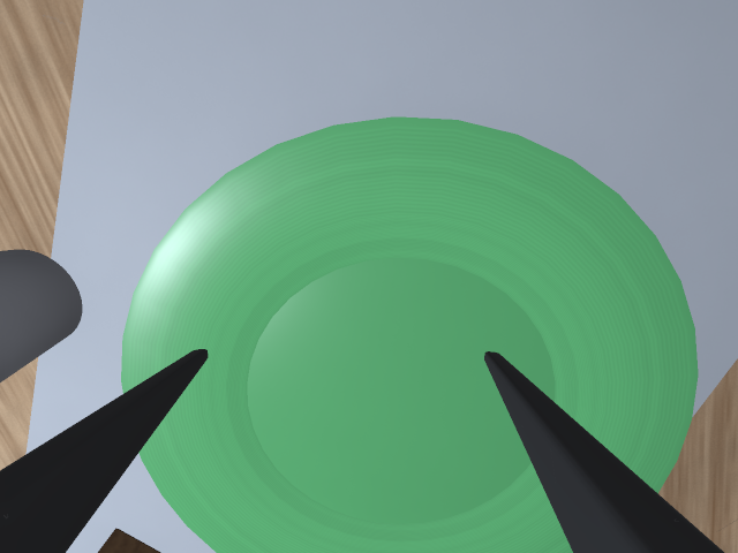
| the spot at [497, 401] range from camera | 17 cm |
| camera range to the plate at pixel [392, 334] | 17 cm |
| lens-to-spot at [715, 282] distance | 16 cm |
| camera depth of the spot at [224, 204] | 14 cm |
